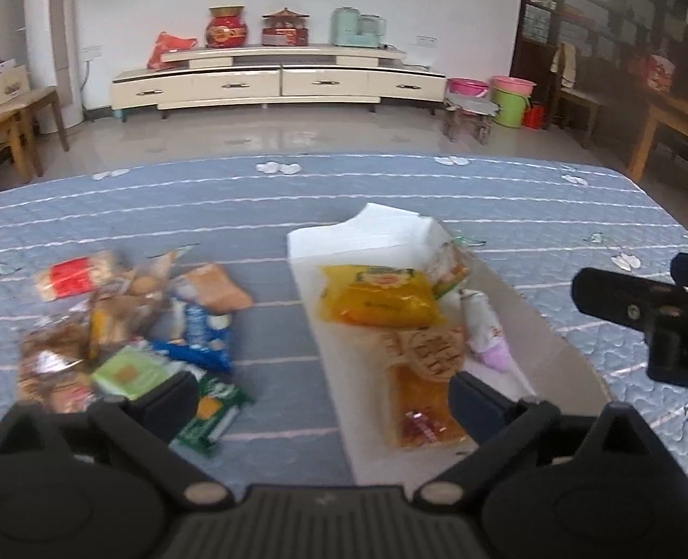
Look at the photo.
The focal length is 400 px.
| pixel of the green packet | 215,408 |
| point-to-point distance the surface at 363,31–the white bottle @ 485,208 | no white bottle in this image |
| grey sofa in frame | no |
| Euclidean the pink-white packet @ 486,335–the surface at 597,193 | 53.9 centimeters |
